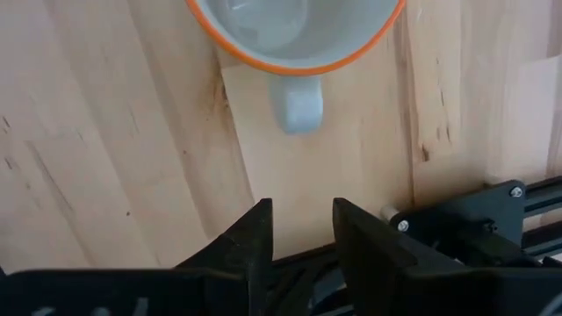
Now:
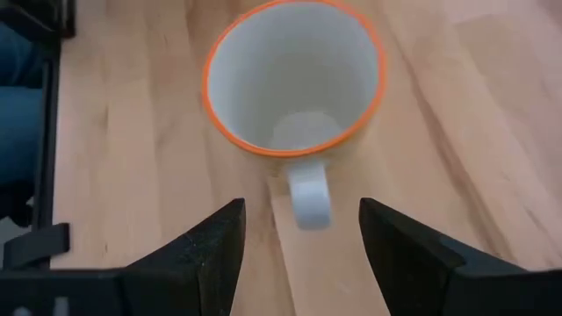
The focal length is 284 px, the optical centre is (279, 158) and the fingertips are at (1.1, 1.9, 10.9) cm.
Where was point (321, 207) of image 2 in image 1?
[313, 121]
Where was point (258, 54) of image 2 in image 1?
out of view
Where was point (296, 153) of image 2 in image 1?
[297, 72]
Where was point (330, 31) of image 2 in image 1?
out of view
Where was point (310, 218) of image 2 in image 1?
[300, 131]
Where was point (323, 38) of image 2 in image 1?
out of view
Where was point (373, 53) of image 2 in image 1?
out of view
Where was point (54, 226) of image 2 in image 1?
out of view
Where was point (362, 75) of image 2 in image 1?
out of view
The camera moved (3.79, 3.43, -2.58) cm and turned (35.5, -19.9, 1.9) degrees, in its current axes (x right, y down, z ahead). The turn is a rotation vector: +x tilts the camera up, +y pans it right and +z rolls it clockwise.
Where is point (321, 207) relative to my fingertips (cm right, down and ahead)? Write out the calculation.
In image 1: (313, 121)
Lens distortion: small
With the camera's turn undone = (313, 121) rotated by (-35.5, 19.9, -1.9) degrees = (440, 315)
Shift in x = 440 - 321 = 119 px
Pixels from centre = 440 - 279 = 161 px
Depth = (focal length × move right - pixels from centre × move ahead) / shift = (284 × 3.79 - 161 × (-2.58)) / 119 = (1076.36 - (-415.38)) / 119 = 1491.74 / 119 = 12.5 cm
Right of the camera = (x - centre x) × depth / focal length = (321 - 279) × 12.5 / 284 = 1.8 cm
Down from the camera = (y - centre y) × depth / focal length = (207 - 158) × 12.5 / 284 = 2.2 cm
From the fingertips = (right, down, depth) - fingertips = (1.8, 2.2, 12.5) - (1.1, 1.9, 10.9) = (0.7, 0.3, 1.6) cm
Is that point where the fingertips would close? maybe
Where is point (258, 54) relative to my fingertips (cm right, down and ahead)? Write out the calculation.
In image 1: out of view, so can't triangulate
Depth by eye ≈ 15.8 cm
Right of the camera = (x - centre x) × depth / focal length = (258 - 279) × 15.8 / 284 = -1.2 cm
Down from the camera = (y - centre y) × depth / focal length = (54 - 158) × 15.8 / 284 = -5.8 cm
From the fingertips = (right, down, depth) - fingertips = (-1.2, -5.8, 15.8) - (1.1, 1.9, 10.9) = (-2.3, -7.7, 4.9) cm
Is that point where the fingertips would close? no
